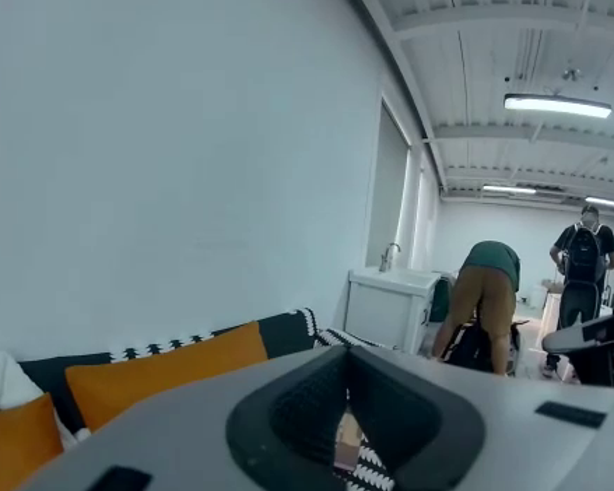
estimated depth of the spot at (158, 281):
52.1 cm.
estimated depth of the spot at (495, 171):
292.4 cm.
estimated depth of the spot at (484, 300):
99.9 cm.
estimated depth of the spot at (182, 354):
47.3 cm.
